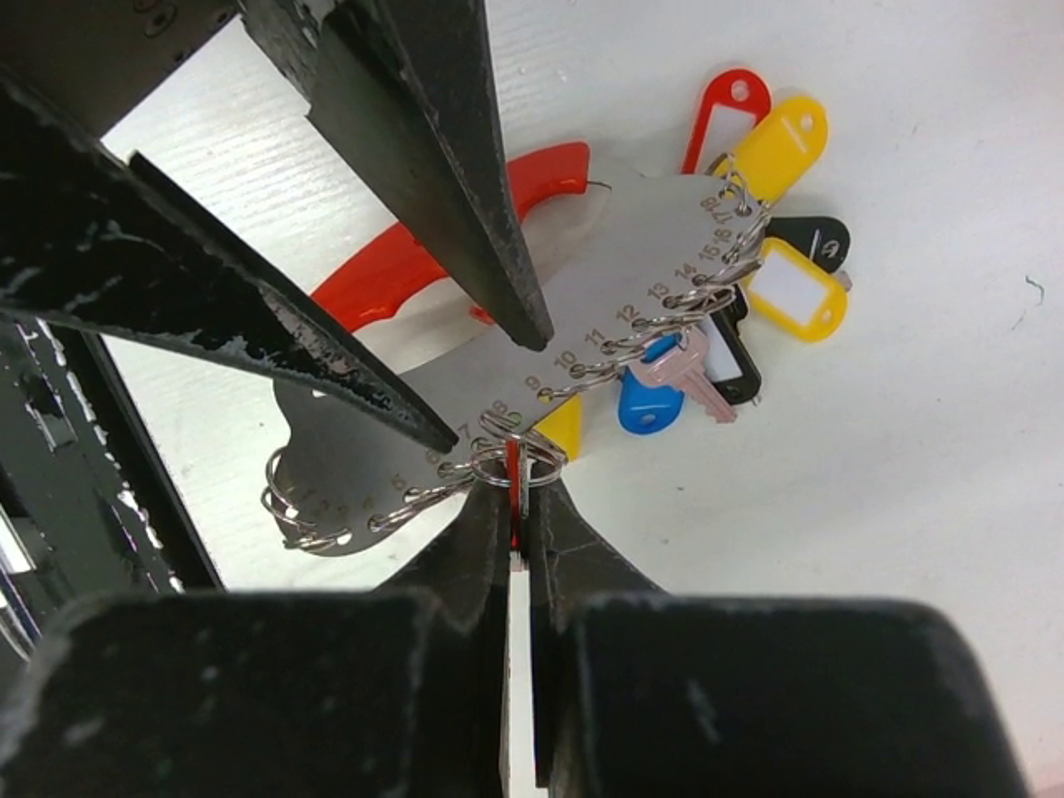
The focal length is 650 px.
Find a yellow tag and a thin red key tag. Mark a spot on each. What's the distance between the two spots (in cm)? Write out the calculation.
Yellow tag: pixel (785, 145), depth ≈ 19.7 cm
Thin red key tag: pixel (737, 100), depth ≈ 20.0 cm
Offset across the image ≈ 2.1 cm
Depth offset = 20.0 - 19.7 = 0.3 cm
Total distance = sqrt(offset across the image^2 + depth offset^2) = sqrt(2.1^2 + 0.3^2) = 2.1 cm
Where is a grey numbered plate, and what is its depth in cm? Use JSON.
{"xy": [662, 231], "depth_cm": 16.4}
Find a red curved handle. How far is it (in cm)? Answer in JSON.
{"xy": [389, 270], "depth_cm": 18.7}
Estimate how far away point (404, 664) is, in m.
0.032
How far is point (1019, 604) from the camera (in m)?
0.241
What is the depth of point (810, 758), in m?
0.029
